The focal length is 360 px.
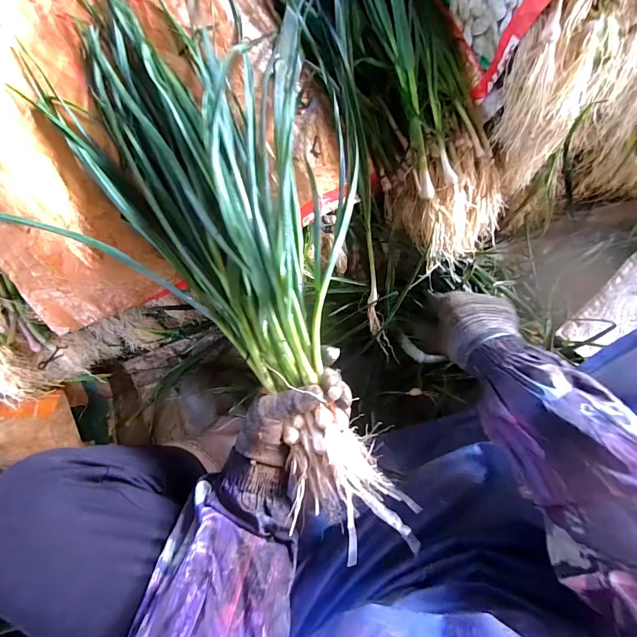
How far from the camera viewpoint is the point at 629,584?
0.24 metres

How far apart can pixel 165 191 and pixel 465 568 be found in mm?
475

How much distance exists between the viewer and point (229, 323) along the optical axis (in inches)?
14.64

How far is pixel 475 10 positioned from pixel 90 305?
57.3 cm

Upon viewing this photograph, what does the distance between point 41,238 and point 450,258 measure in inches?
19.37

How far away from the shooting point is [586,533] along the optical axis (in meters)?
0.28

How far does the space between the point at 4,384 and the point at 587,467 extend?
606 mm

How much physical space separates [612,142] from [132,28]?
2.073 ft

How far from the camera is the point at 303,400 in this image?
1.084 feet

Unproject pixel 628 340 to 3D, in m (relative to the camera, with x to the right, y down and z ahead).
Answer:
(0.347, 0.026, 0.432)

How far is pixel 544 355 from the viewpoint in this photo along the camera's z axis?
1.132 feet

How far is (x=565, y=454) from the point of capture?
0.29 m

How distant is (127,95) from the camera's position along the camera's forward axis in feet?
1.34

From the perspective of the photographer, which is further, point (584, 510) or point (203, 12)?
point (203, 12)

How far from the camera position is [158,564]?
12.02 inches

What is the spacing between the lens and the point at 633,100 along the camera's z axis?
0.46 metres

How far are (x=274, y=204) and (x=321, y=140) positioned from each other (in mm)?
160

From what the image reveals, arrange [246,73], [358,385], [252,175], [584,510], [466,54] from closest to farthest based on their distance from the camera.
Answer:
[584,510] < [252,175] < [246,73] < [466,54] < [358,385]

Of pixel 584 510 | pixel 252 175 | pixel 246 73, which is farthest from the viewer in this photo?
pixel 246 73

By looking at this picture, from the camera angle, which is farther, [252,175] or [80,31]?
[80,31]

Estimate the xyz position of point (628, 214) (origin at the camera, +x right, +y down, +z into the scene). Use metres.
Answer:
(0.559, -0.188, 0.702)

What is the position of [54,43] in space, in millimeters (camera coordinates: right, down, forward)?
(-319, -329, 427)
